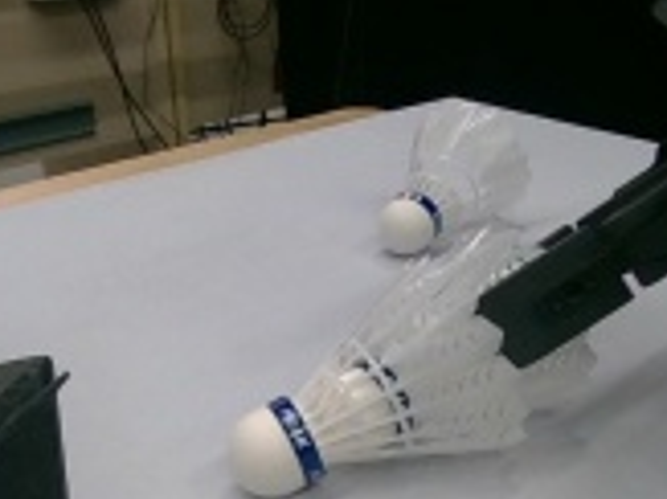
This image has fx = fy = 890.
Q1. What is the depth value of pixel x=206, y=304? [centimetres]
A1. It's roughly 36.9 cm from the lens.

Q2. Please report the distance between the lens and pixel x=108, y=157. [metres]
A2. I'd say 1.663 m.

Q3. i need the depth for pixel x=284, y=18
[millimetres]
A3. Pixel x=284, y=18 sits about 1623 mm away.

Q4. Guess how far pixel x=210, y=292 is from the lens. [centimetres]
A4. I'd estimate 38.0 cm.

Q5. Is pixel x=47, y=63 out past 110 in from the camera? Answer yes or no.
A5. no

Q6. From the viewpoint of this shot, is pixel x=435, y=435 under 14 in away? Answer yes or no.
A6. yes

